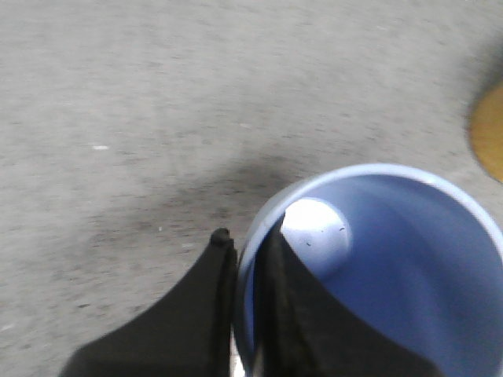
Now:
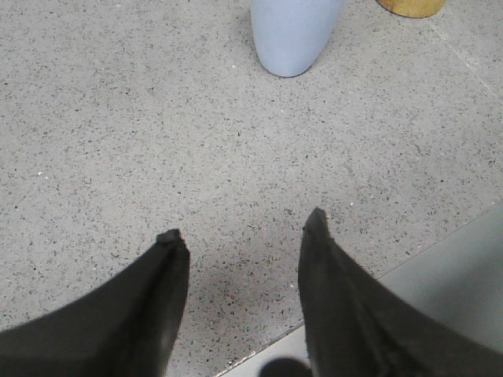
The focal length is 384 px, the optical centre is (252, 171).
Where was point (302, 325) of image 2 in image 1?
out of view
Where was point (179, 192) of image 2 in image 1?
out of view
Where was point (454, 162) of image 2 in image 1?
out of view
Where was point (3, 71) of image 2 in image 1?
out of view
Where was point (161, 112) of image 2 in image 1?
hidden
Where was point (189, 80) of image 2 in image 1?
hidden
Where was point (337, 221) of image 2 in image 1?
out of view
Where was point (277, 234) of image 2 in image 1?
out of view
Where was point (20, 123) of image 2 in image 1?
out of view
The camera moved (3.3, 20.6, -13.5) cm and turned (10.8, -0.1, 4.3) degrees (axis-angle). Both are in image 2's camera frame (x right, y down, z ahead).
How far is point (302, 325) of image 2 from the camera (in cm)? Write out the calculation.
Match in image 1: out of view, so can't triangulate
Depth ≈ 27.8 cm
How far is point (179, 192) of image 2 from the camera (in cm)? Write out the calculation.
Match in image 1: out of view, so can't triangulate
Depth ≈ 31.3 cm
